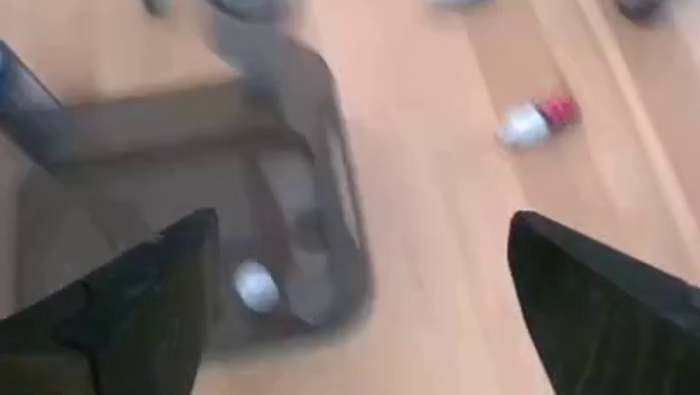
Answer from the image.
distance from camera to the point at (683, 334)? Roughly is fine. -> The z-distance from the camera to the point at (683, 334) is 0.07 m.
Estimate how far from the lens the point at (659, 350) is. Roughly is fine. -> The point at (659, 350) appears at a camera distance of 0.07 m.
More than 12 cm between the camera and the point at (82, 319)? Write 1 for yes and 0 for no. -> 0
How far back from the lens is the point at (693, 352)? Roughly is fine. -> The point at (693, 352) sits 0.07 m from the camera.
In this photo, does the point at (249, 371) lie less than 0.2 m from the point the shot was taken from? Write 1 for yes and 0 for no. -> 0
